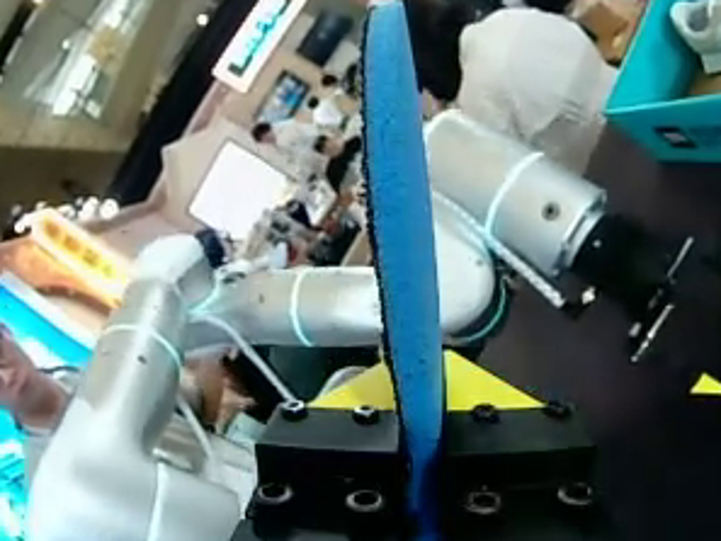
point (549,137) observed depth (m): 1.158
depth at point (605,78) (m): 1.123
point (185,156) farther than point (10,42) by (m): 2.277
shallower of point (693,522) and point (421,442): point (421,442)
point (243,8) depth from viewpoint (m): 6.157
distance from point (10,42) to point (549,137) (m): 6.013
